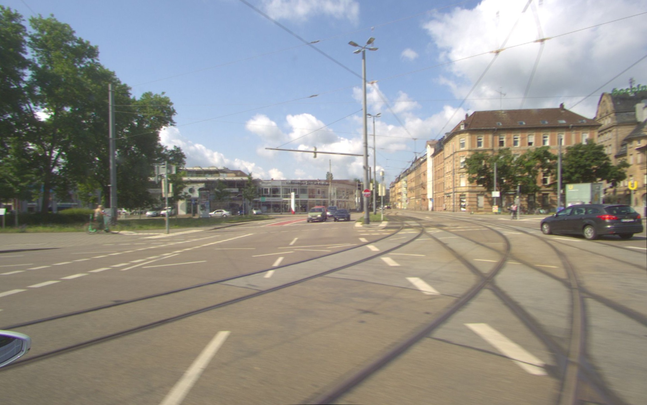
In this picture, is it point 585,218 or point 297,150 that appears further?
point 297,150

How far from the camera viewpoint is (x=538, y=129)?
204 ft

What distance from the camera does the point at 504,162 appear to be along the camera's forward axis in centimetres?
5187

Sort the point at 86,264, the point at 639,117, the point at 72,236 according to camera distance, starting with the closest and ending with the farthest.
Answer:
the point at 86,264, the point at 72,236, the point at 639,117

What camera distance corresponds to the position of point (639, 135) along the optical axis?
6463 cm

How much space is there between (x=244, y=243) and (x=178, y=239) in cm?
506

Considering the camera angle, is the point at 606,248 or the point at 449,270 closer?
the point at 449,270

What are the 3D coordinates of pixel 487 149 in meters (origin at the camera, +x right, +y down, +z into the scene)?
(31.25, -10.84, 63.20)

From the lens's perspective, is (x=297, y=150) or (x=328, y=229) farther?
(x=297, y=150)

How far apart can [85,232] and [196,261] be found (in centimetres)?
1566

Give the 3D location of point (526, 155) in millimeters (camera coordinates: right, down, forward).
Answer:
(32794, -8325, 53504)

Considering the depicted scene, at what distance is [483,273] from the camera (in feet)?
24.0

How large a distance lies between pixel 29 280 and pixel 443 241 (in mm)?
13190

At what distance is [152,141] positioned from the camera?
40.9m

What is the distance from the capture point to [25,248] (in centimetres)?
1300

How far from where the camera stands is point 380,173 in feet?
107

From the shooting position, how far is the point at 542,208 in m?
62.4

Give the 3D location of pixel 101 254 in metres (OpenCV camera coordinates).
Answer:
(-7.06, 1.41, 10.49)

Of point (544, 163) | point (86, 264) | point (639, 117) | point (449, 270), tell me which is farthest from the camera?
point (639, 117)

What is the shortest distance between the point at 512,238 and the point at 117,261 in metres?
15.4

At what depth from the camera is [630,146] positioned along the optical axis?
217ft

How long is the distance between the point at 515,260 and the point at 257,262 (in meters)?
7.02

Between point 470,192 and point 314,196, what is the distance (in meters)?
34.0
